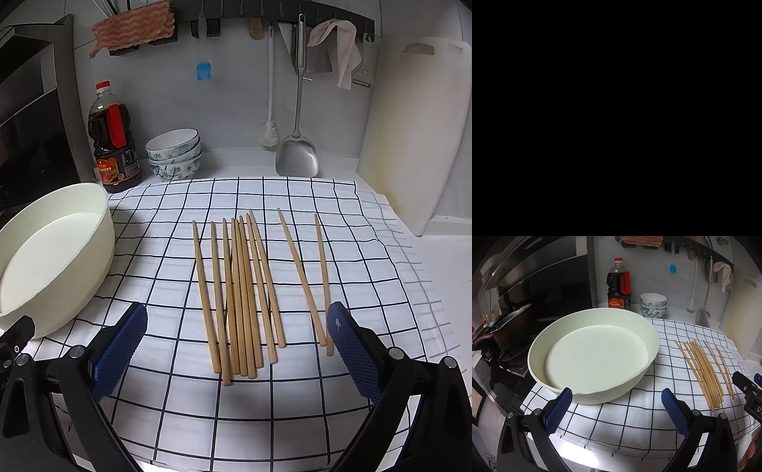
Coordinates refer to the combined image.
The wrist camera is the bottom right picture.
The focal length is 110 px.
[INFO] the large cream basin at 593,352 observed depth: 263 mm.
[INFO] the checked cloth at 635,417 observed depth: 170 mm.
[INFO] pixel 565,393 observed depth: 90 mm.
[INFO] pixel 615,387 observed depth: 132 mm.
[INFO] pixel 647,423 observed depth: 159 mm.
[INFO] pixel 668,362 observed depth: 265 mm.
